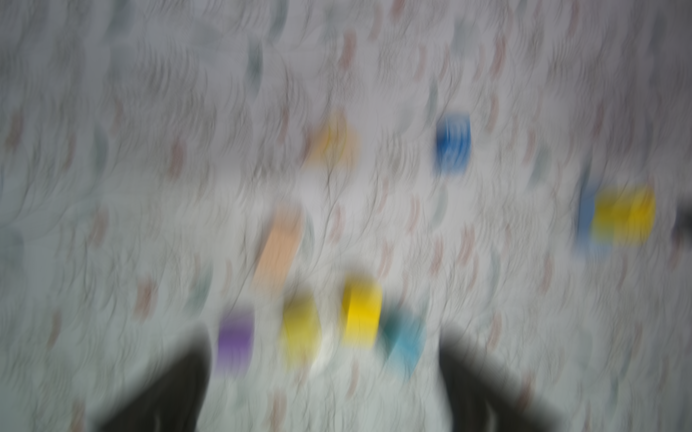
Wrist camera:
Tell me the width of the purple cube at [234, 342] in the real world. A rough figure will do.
Approximately 31 mm.
